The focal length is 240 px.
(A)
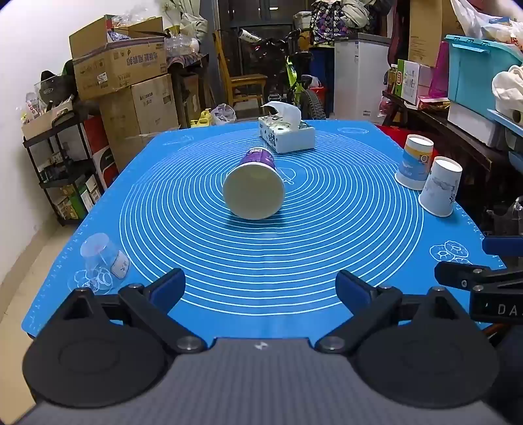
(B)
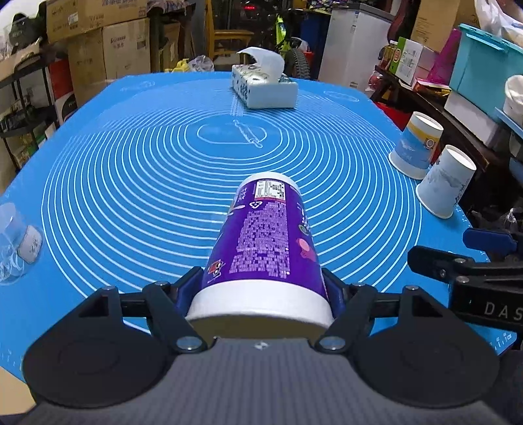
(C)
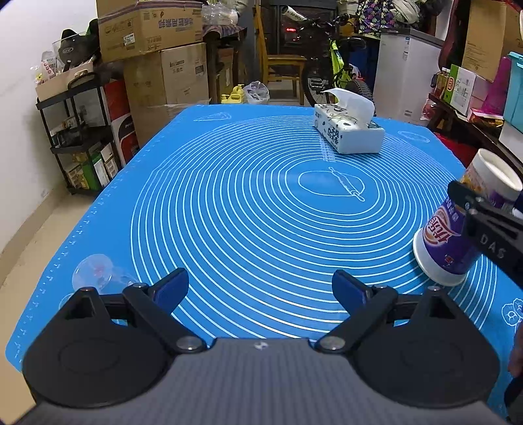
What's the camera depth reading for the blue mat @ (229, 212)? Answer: 29 cm
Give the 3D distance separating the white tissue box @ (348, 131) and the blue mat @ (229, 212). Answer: 24 cm
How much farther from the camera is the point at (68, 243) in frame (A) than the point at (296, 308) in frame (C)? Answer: 12 cm
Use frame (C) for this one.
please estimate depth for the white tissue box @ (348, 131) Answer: 36 cm
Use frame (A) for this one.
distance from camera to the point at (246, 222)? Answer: 33 cm
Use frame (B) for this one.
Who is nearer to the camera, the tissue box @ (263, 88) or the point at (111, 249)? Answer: the point at (111, 249)
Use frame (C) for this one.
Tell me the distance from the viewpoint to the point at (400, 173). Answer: 36 cm
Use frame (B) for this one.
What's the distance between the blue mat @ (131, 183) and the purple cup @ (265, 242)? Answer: 19 cm
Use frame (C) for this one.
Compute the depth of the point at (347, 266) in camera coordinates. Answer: 23 cm
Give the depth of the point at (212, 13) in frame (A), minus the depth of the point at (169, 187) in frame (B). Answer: 154 cm
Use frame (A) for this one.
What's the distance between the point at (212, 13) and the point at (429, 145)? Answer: 251 cm
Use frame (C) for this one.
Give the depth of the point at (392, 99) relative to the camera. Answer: 137 cm
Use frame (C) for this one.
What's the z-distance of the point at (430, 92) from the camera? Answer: 109 cm
